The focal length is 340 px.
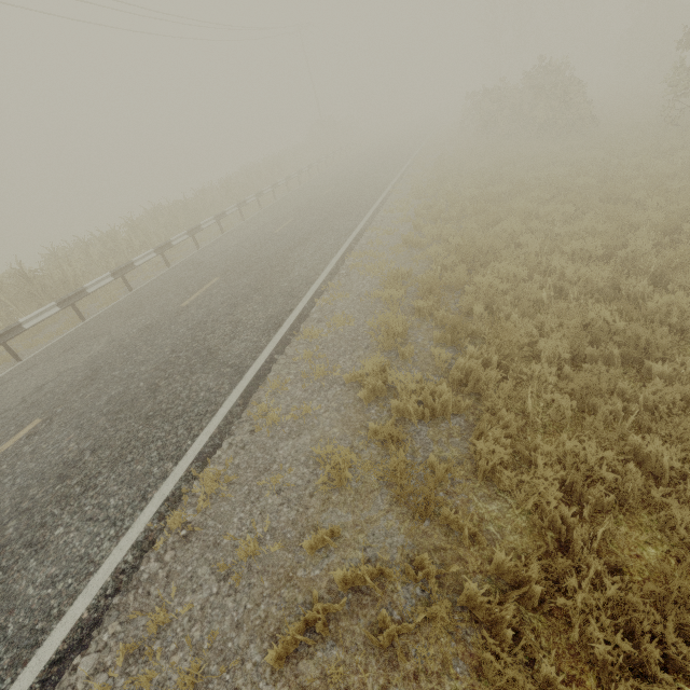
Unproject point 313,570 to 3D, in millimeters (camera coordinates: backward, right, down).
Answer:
(-3428, -316, 2244)

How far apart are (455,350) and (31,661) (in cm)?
611

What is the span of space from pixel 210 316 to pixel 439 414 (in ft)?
20.1

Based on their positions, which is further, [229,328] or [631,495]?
[229,328]

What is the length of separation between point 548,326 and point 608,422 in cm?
180

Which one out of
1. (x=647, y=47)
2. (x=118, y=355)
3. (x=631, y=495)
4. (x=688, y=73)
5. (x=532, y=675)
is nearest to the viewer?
(x=532, y=675)

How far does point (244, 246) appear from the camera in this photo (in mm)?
13141

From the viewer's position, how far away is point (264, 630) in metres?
3.11

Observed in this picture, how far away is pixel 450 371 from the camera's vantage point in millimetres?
5418

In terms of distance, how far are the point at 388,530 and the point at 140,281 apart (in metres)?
13.5

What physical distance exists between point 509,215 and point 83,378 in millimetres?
11112

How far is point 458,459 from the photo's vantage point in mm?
4145

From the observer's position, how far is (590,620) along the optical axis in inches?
103

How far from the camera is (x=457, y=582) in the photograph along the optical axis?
314cm

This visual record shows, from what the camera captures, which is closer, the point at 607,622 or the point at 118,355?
the point at 607,622

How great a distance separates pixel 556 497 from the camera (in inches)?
127

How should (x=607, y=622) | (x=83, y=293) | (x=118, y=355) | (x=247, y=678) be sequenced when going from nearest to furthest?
(x=607, y=622) → (x=247, y=678) → (x=118, y=355) → (x=83, y=293)

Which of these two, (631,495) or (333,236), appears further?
(333,236)

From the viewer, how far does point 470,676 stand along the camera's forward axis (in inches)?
104

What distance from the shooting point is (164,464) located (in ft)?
15.8

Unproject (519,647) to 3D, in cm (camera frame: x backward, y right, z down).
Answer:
(-252, 127, 221)

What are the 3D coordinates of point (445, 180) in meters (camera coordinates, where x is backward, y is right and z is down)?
(-14.50, 4.24, -6.91)

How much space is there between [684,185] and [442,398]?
862 cm
